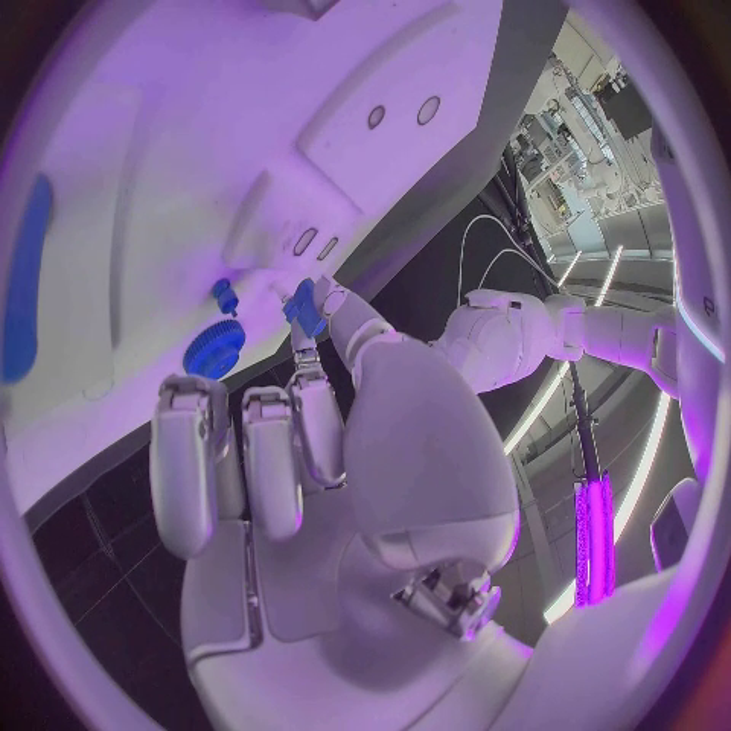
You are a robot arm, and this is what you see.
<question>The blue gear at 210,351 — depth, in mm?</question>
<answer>It's roughly 145mm from the lens.</answer>
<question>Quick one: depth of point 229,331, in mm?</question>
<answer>Approximately 153mm.</answer>
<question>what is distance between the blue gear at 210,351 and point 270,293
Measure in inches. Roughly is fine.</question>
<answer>3in</answer>
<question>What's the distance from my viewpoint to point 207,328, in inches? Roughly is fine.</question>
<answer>5in from the camera.</answer>
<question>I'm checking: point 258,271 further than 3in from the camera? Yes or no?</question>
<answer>Yes</answer>
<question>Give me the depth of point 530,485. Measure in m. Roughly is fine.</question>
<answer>Maybe 1.98m.</answer>
